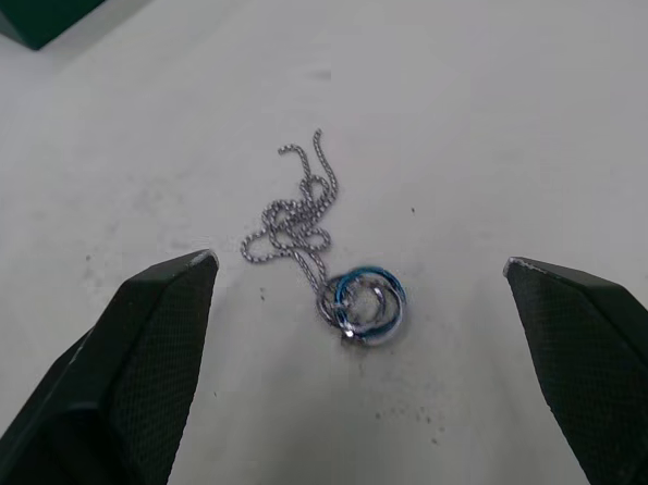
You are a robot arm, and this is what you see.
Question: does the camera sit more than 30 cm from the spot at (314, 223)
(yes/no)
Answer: No

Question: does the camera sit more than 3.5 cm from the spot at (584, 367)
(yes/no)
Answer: Yes

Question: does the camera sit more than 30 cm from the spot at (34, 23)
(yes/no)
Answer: No

